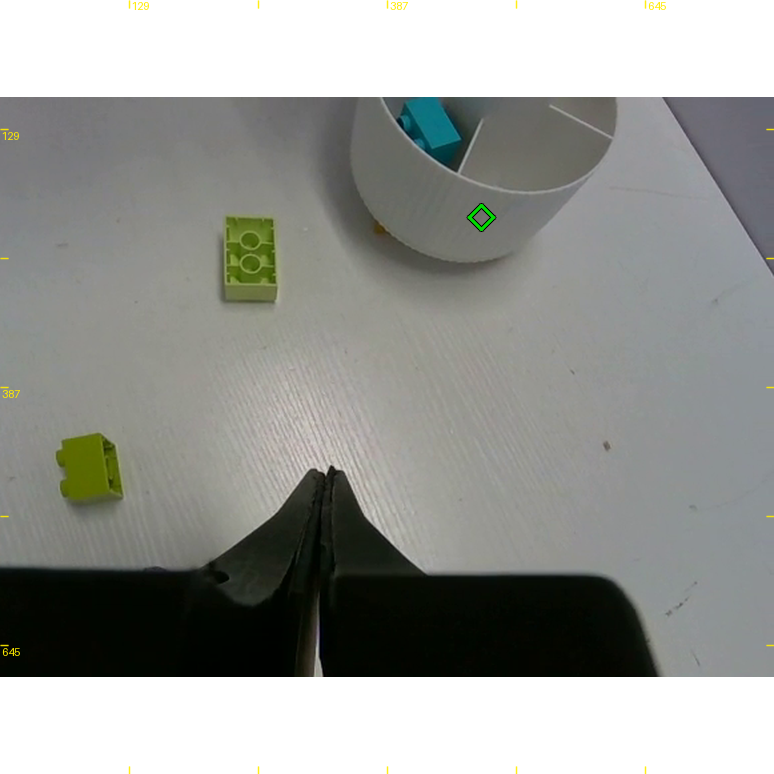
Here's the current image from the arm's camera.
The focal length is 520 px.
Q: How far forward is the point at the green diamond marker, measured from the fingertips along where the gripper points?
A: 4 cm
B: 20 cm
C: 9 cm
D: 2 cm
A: B
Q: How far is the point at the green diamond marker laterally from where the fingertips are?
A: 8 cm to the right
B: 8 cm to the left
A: A
